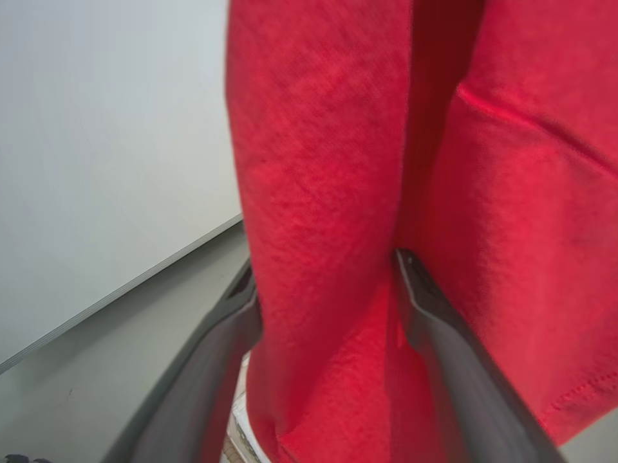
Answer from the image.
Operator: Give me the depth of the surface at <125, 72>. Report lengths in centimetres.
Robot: 40
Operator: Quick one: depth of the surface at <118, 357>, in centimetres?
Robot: 54
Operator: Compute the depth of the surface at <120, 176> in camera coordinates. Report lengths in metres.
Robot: 0.46
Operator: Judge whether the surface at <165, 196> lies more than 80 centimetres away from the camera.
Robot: No.
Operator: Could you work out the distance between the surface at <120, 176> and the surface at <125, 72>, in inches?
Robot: 6
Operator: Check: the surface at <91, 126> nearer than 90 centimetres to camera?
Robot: Yes.
